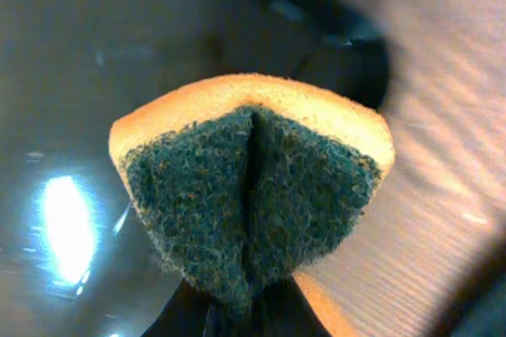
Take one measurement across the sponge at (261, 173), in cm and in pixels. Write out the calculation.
Actual size ≈ 3.7 cm
Edges: (195, 84), (322, 254)
Size in the image = √((322 - 195)² + (254 - 84)²) = 212 px
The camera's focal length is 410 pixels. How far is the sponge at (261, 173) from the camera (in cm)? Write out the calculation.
Depth = focal length × actual size / size in the image = 410 × 3.7 / 212 = 7.2 cm
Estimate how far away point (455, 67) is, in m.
0.207
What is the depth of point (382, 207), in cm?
21.4
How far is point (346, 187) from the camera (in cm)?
6.6
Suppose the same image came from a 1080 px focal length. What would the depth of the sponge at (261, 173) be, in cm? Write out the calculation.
Depth = focal length × actual size / size in the image = 1080 × 3.7 / 212 = 18.8 cm
